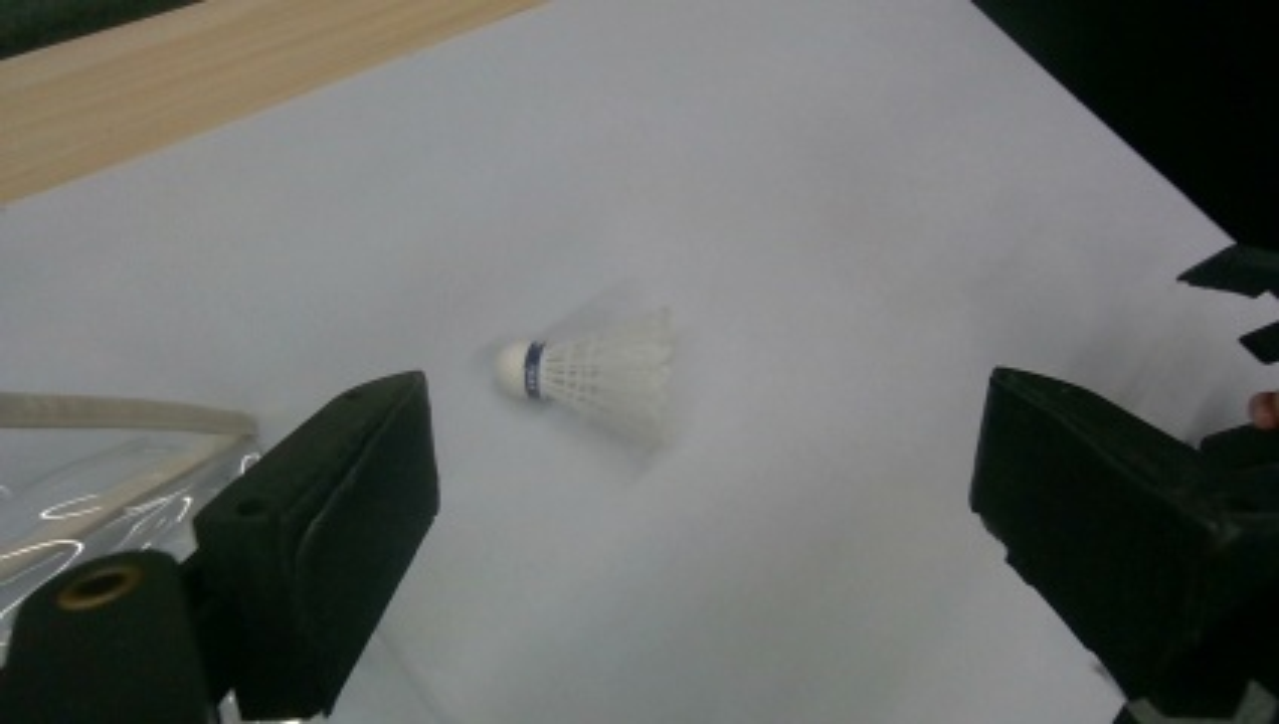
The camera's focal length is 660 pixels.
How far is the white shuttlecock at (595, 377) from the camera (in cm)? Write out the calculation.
Actual size: about 7.7 cm
Edges: (499, 377), (668, 377)
Size in pixels = 668 - 499 = 169 px
Depth = focal length * actual size / size in pixels = 660 * 7.7 / 169 = 30.1 cm
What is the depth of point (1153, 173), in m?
0.47
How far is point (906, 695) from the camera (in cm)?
29.9
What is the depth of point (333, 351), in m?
0.30
